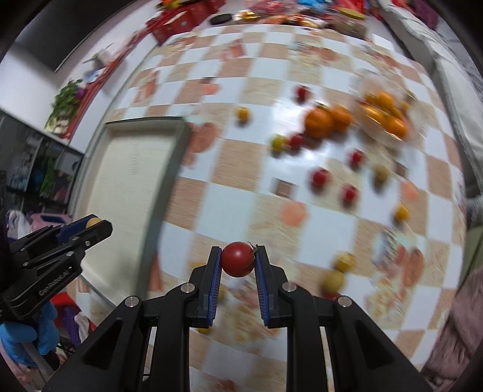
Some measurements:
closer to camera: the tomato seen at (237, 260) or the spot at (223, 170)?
The tomato seen at (237, 260)
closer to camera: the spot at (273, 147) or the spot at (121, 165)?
The spot at (273, 147)
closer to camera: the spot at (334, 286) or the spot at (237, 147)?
The spot at (334, 286)
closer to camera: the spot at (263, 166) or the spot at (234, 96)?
The spot at (263, 166)
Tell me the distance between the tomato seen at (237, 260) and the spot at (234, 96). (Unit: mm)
255 millimeters
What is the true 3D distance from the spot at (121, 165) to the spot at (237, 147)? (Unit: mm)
208 millimeters
